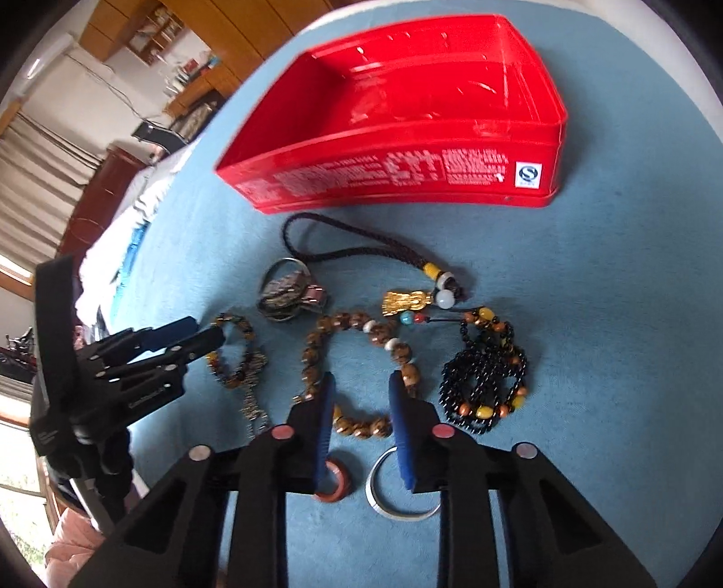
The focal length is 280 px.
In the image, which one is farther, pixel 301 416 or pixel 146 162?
pixel 146 162

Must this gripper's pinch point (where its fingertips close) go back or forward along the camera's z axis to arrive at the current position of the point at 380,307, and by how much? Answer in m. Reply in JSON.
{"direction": "forward", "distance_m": 0.035}

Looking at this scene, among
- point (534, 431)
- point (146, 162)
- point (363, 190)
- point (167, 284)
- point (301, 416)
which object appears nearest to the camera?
point (301, 416)

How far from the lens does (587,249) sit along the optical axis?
0.399ft

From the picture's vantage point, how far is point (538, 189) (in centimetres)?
12.6

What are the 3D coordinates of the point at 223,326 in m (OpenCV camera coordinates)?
(-0.116, 0.015, 0.212)

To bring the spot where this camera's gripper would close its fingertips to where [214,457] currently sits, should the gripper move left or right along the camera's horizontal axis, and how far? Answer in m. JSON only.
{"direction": "left", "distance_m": 0.045}

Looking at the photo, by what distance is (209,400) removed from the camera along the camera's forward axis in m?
0.196

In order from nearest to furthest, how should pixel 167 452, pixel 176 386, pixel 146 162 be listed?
pixel 176 386 < pixel 167 452 < pixel 146 162

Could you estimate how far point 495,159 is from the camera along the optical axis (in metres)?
0.118

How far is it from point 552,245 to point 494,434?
111 millimetres

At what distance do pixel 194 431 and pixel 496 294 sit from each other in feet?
0.831

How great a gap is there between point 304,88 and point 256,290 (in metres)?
0.249

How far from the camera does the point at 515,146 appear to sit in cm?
10.4

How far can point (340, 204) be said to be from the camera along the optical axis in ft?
0.648

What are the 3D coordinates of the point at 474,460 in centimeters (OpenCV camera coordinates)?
(3.0, 4.1, 6.2)

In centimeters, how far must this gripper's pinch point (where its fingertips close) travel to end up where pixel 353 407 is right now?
3.0

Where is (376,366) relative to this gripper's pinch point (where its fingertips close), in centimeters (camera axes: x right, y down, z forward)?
(0.7, -0.5, 2.5)

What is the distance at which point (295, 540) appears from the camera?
0.134 m

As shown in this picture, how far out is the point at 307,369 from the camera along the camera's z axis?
16.3 centimetres

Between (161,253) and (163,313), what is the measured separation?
0.371 ft

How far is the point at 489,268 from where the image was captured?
0.144 meters

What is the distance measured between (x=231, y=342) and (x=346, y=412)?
113mm

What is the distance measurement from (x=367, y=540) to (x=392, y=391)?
10.4 centimetres

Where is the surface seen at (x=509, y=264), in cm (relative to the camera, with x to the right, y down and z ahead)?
(8.4, -2.5, 14.0)

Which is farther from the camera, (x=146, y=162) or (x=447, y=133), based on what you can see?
(x=146, y=162)

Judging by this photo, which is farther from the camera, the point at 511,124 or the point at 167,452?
the point at 167,452
